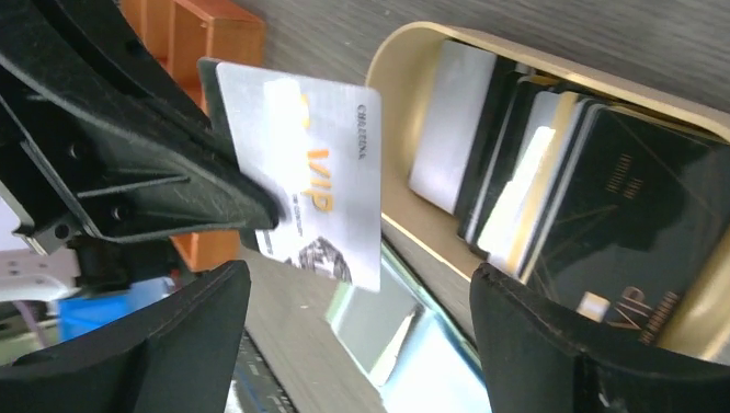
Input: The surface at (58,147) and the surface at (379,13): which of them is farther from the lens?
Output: The surface at (379,13)
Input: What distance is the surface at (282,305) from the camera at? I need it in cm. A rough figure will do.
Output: 46 centimeters
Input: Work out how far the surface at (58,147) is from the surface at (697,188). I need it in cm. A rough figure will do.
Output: 23 centimeters
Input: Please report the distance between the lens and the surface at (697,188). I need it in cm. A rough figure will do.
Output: 16 centimeters
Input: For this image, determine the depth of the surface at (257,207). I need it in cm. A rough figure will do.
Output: 17 centimeters
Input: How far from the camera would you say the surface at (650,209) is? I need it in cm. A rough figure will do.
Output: 17 centimeters
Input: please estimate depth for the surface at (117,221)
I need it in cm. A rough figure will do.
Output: 19 centimeters
